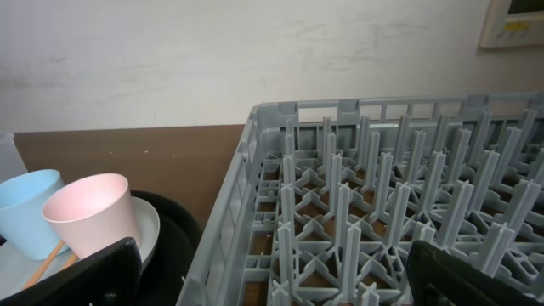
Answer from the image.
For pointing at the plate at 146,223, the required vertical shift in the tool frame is down.
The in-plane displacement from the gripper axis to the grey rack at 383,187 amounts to 5.1 inches right and 3.8 inches down.
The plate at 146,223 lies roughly 11.6 inches from the fingertips.
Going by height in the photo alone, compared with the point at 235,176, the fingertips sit lower.
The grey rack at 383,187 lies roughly 10.0 inches from the fingertips.
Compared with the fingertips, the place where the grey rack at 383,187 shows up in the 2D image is higher.
